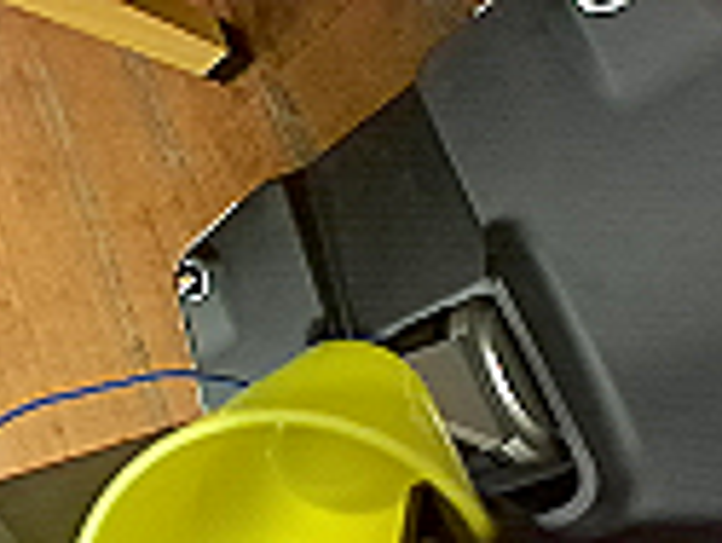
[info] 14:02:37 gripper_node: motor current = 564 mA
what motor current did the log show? 564 mA
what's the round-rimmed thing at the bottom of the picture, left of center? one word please cup
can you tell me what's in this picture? a blurry close-up of a yellow cup-like container next to a dark grey plastic object with a rectangular opening, on a wooden surface with a thin blue cord.
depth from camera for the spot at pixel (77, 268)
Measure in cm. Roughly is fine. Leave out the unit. 131
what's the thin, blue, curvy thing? a cord or wire
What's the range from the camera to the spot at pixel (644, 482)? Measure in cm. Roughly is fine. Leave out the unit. 36
